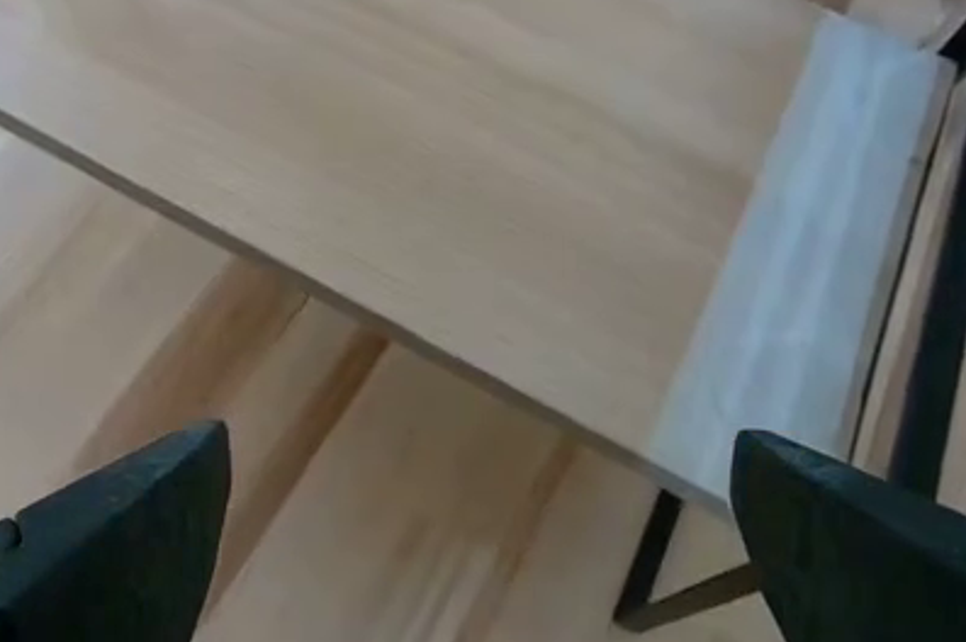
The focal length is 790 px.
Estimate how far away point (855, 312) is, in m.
0.23
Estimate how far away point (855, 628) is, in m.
0.08
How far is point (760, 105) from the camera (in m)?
0.26
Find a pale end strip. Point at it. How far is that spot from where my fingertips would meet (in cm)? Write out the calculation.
Where the fingertips would meet: pixel (494, 468), depth ≈ 11.0 cm
Pale end strip: pixel (806, 251), depth ≈ 23.5 cm
Forward = object depth − fingertip depth = 23.5 − 11.0 = 12.5 cm
Right of the fingertips ≈ 10.5 cm
Down from the fingertips ≈ -4.3 cm
Straight-line distance = √(forward² + right² + down²) = √(12.5² + 10.5² + (-4.3)²) = 16.9 cm
